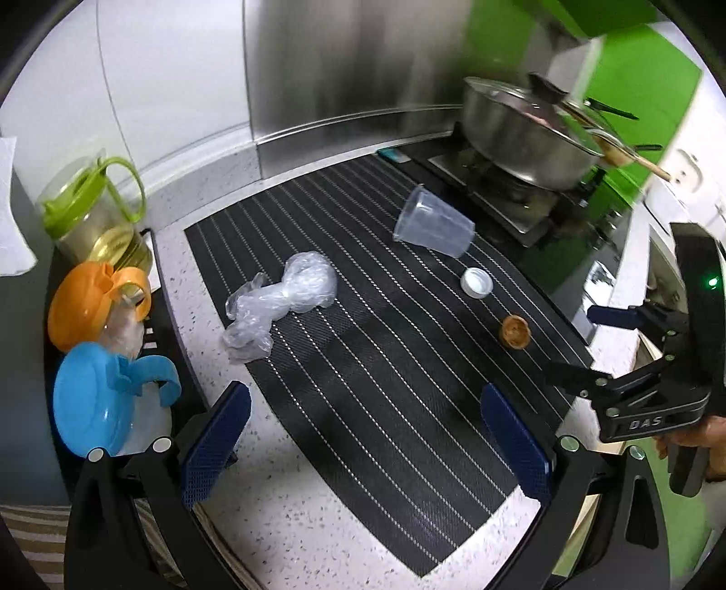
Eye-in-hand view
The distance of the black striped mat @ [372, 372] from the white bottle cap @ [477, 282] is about 141 mm.
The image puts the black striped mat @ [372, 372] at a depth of 227 mm.
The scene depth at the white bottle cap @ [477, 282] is 270 mm.
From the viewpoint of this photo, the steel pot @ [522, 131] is 237 mm away.
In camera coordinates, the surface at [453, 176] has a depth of 374 mm.
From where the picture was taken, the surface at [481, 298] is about 274 mm away.
